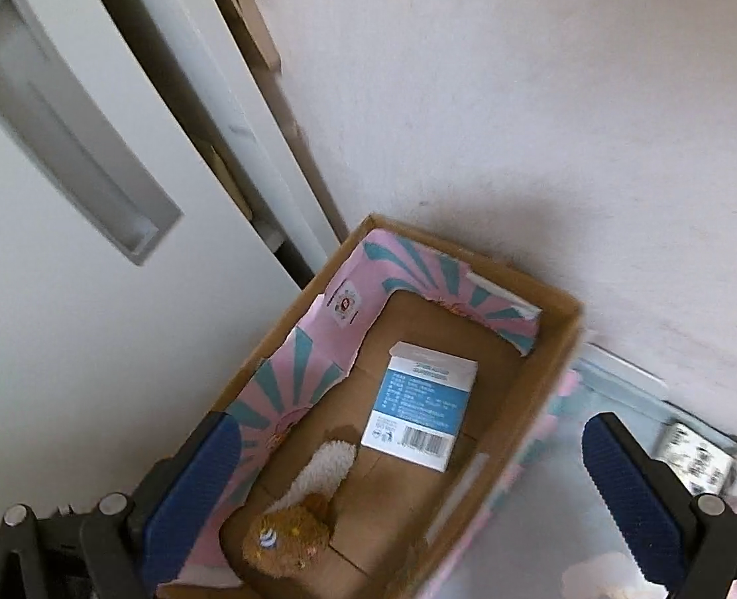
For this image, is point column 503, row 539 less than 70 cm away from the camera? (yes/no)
yes

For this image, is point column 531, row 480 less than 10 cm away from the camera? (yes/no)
no

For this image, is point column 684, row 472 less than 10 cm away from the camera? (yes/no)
no

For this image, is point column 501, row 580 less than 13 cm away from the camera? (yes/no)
no

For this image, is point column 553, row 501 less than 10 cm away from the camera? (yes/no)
no

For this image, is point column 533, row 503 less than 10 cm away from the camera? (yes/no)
no

